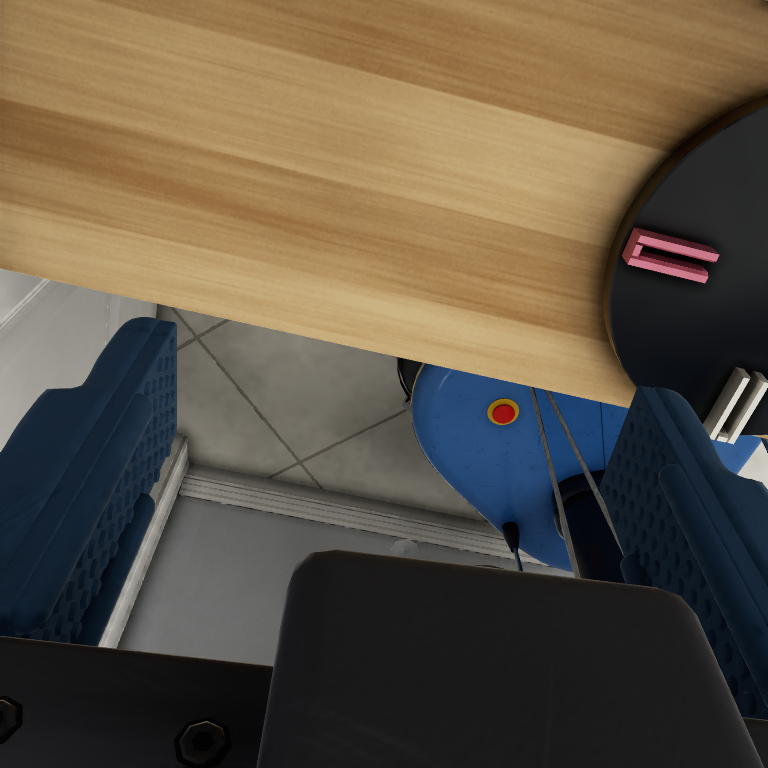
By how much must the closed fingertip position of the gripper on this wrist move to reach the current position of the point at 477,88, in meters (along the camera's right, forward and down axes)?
(0.042, 0.204, -0.151)

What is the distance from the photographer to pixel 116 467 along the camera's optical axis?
11.0 cm

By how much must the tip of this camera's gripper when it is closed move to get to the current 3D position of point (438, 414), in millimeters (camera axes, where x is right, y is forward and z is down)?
(79, 961, 41)

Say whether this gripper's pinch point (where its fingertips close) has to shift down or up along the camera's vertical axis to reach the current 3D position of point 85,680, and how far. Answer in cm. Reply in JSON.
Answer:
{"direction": "down", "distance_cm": 2.2}

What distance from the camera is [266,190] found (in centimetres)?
39.0

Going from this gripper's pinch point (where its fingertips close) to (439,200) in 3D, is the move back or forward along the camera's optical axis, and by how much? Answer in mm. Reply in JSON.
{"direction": "forward", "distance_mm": 233}

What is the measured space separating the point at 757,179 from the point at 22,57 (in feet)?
1.200

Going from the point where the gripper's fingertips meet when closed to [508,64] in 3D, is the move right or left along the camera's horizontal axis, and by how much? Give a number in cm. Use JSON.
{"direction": "right", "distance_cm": 5.6}

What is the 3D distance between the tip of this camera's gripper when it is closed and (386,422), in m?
1.298

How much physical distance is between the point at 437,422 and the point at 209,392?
0.515 meters

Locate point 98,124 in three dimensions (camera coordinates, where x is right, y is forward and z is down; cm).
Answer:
(-14.5, 37.3, -13.1)

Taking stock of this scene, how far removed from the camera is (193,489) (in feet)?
4.790

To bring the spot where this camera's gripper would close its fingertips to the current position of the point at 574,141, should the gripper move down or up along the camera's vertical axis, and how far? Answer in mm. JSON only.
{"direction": "up", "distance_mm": 129}

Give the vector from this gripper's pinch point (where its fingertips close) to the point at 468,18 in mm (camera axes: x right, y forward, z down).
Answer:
(36, 188, -177)

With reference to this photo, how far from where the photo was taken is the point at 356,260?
409 millimetres

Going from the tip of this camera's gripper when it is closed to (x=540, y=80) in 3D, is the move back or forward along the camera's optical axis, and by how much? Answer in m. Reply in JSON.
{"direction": "forward", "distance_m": 0.201}

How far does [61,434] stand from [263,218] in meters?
0.303

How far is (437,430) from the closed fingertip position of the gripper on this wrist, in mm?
982

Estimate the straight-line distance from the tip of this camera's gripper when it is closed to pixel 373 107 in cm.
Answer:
25.4

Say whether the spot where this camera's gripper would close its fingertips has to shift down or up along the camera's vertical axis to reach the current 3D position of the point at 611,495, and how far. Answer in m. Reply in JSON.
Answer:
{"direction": "down", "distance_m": 0.018}
